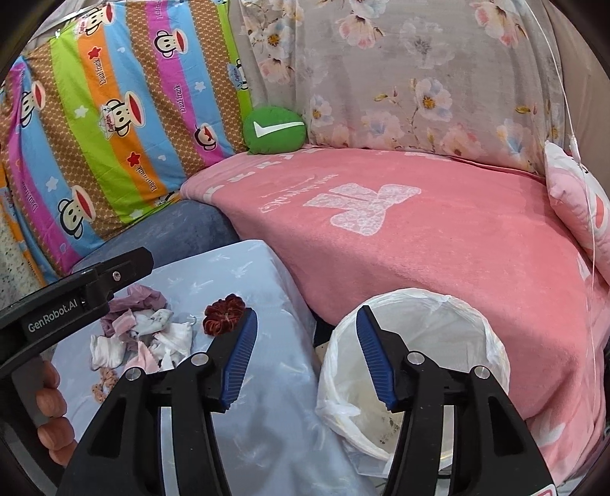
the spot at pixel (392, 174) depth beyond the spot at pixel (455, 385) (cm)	59.9
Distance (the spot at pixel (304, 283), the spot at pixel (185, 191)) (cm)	82.7
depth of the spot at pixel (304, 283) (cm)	56.9
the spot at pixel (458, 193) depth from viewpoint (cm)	51.0
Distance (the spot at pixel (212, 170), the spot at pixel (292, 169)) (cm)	46.2
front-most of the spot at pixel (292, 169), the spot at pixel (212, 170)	spot at pixel (292, 169)
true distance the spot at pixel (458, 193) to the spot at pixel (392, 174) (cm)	22.0
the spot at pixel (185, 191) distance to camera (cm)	101.3
